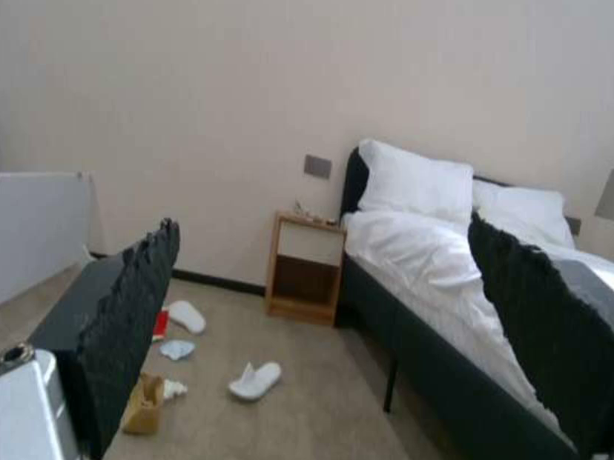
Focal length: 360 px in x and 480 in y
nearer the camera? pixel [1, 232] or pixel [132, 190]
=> Pixel [1, 232].
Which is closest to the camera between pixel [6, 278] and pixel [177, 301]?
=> Pixel [6, 278].
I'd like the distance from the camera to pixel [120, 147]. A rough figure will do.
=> ~2.1 m.
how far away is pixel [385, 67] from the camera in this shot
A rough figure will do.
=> ~2.3 m.
